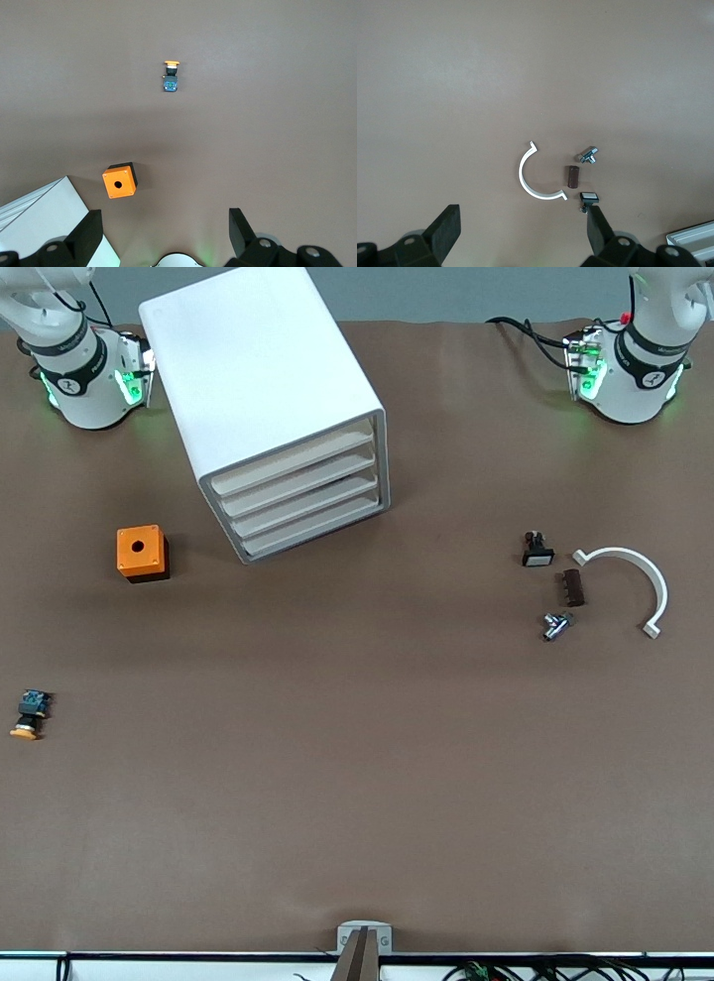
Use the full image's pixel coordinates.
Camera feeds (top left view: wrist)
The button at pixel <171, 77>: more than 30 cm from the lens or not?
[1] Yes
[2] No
1
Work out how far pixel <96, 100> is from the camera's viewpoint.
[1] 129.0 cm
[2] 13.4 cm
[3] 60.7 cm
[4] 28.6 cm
3
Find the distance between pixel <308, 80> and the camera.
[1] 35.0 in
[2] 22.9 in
2
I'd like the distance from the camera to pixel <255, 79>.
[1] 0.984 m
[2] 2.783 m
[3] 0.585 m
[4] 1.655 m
3
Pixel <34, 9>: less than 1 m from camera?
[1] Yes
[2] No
1
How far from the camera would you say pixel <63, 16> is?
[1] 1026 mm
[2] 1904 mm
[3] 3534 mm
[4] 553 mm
4
